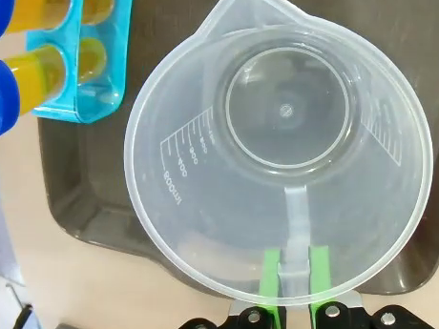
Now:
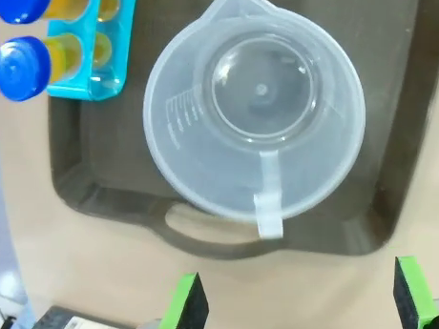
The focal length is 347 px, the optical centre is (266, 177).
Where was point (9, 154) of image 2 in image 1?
[5, 171]
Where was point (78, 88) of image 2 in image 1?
[65, 109]
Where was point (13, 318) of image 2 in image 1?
[31, 307]
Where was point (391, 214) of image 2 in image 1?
[433, 248]
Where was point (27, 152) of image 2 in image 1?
[23, 169]
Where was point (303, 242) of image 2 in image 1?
hidden
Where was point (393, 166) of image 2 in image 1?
out of view
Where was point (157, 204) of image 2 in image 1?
hidden
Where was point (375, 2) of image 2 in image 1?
out of view
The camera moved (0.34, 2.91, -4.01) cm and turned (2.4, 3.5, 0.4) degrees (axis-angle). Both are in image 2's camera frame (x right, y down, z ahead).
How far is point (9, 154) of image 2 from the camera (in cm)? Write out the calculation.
Same point in image 1: (5, 171)
Lens distortion: too large to triangulate
Depth by eye ≈ 27.6 cm
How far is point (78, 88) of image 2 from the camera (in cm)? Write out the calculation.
Same point in image 1: (65, 109)
Lens distortion: too large to triangulate
Depth by eye ≈ 19.7 cm
